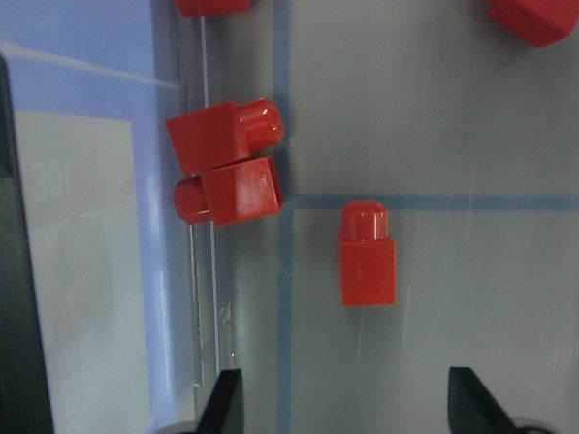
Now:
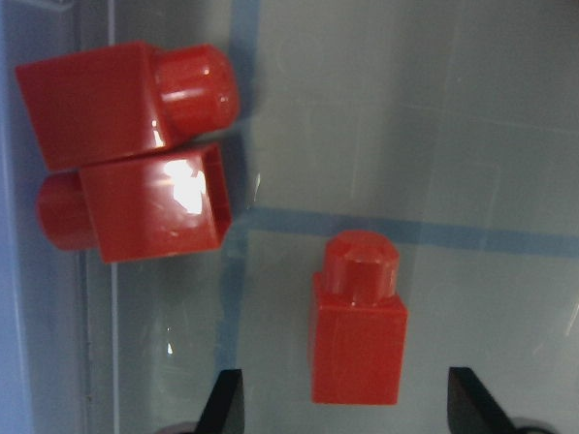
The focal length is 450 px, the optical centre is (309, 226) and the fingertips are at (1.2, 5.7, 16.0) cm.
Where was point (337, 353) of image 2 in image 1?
[354, 271]
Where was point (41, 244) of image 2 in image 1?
[174, 224]
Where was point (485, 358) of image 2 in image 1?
[461, 279]
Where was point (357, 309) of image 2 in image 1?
[364, 243]
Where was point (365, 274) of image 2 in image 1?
[367, 222]
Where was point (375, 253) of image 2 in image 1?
[373, 209]
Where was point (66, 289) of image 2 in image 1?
[185, 253]
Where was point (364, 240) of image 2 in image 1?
[366, 204]
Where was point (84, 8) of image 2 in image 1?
[190, 84]
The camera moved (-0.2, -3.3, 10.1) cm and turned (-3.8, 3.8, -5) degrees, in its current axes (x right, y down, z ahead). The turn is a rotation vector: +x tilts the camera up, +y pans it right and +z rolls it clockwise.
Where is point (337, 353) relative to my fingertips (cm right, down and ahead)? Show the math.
Match in image 1: (354, 271)
Lens distortion: small
Without the rotation = (354, 271) rotated by (3.8, -3.8, 5) degrees = (321, 243)
Shift in y = 243 - 353 = -110 px
Pixels from centre = 243 - 226 = 17 px
Depth = (focal length * move down - pixels from centre * move ahead) / shift = (450 * (-3.3) - 17 * 10.1) / (-110) = (-1485 - 171.7) / (-110) = -1656.7 / (-110) = 15.1 cm
Right of the camera = (x - centre x) * depth / focal length = (337 - 309) * 15.1 / 450 = 0.9 cm
Down from the camera = (y - centre y) * depth / focal length = (353 - 226) * 15.1 / 450 = 4.3 cm
Offset = (right, down, depth) - fingertips = (0.9, 4.3, 15.1) - (1.2, 5.7, 16.0) = (-0.3, -1.4, -0.9) cm
If I closed now, would that point be between the fingertips? maybe
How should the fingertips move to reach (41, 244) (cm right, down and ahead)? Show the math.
Match in image 1: (174, 224)
Lens distortion: small
Without the rotation = (174, 224) rotated by (3.8, -3.8, 5) degrees = (142, 180)
Shift in x = 142 - 41 = 101 px
Pixels from centre = 142 - 309 = -167 px
Depth = (focal length * move right - pixels from centre * move ahead) / shift = (450 * (-0.2) - (-167) * 10.1) / 101 = (-90 - (-1686.7)) / 101 = 1596.7 / 101 = 15.8 cm
Right of the camera = (x - centre x) * depth / focal length = (41 - 309) * 15.8 / 450 = -9.4 cm
Down from the camera = (y - centre y) * depth / focal length = (244 - 226) * 15.8 / 450 = 0.6 cm
Offset = (right, down, depth) - fingertips = (-9.4, 0.6, 15.8) - (1.2, 5.7, 16.0) = (-10.6, -5.1, -0.2) cm
If I closed now, would that point be between the fingertips? no
